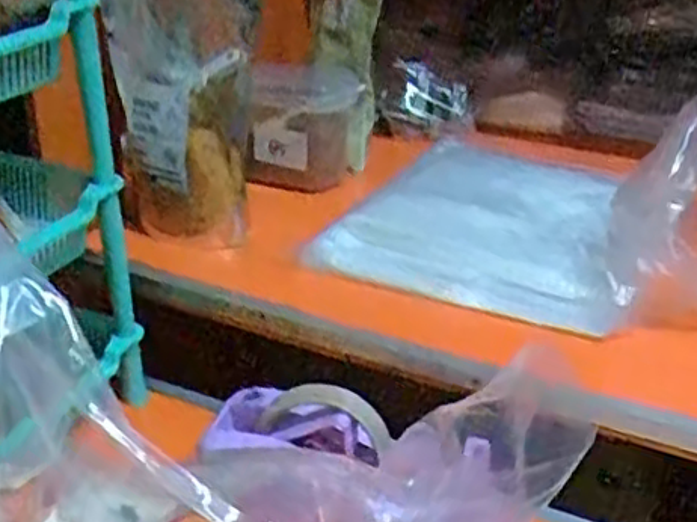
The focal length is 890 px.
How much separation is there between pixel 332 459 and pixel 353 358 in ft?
0.43

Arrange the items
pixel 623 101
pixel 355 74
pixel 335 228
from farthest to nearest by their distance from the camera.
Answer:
pixel 623 101 > pixel 355 74 > pixel 335 228

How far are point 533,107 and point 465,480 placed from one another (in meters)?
0.67

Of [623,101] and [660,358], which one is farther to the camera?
[623,101]

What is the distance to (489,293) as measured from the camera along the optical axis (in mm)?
730

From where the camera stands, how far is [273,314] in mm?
716

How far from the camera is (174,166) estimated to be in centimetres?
78.7

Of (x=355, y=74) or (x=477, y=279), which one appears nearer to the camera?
(x=477, y=279)

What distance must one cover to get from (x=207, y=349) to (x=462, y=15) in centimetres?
55.8

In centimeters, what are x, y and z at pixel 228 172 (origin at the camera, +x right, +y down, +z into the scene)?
(-10.9, -8.0, 81.1)

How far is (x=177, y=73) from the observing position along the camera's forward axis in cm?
80.8

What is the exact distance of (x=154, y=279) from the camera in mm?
766

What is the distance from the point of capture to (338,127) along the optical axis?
95.1 cm

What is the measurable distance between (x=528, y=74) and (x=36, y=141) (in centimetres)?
60.0

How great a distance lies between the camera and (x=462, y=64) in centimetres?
114.6

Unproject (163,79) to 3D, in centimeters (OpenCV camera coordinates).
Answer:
(-16.6, -16.3, 80.9)

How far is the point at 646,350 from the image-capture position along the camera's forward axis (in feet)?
2.20

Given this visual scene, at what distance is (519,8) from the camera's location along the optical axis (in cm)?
97.7

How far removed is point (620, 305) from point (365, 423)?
0.769 feet

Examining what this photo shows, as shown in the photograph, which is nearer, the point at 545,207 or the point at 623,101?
the point at 545,207

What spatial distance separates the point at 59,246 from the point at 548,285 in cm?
38.8

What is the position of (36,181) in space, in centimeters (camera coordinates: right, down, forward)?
(-26.4, -6.7, 76.3)

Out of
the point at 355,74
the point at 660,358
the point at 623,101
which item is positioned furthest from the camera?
the point at 623,101
